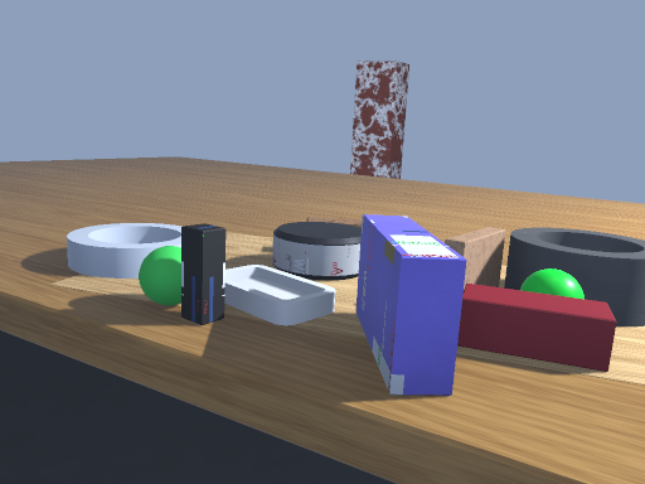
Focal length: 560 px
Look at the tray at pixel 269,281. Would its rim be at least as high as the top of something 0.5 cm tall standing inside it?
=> yes
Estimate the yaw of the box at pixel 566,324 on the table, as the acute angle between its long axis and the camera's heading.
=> 71°
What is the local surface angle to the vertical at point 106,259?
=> 0°
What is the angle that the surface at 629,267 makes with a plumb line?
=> 0°
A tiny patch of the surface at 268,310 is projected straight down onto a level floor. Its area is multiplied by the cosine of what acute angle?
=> 90°
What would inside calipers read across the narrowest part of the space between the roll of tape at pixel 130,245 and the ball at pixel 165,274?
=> 4.9 cm
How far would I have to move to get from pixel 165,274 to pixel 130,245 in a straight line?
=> 9.9 cm
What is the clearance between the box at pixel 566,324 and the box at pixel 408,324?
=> 2.2 cm
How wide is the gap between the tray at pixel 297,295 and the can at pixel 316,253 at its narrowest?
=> 3.0 cm
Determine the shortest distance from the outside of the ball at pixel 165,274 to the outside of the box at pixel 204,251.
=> 0.7 cm
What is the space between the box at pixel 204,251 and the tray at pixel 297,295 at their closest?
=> 1.8 cm
